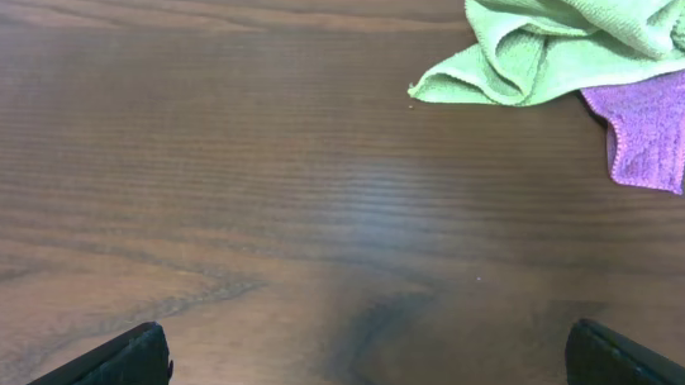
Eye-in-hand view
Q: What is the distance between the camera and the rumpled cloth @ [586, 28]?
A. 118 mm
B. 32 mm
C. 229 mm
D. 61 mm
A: C. 229 mm
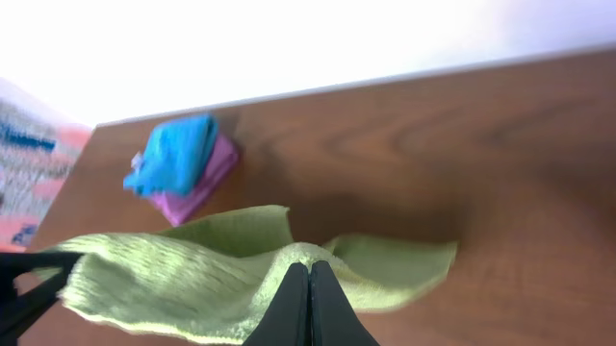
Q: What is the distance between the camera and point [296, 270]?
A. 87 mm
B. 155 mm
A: A. 87 mm
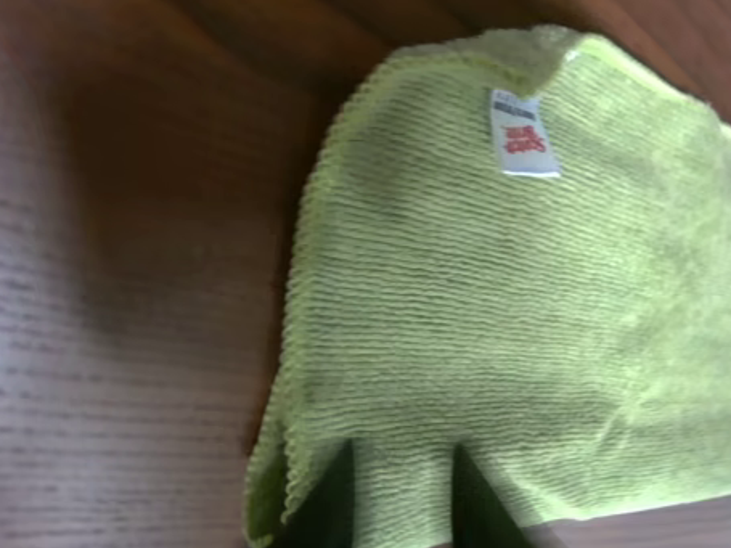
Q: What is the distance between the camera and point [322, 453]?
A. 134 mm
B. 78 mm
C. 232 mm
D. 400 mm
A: A. 134 mm
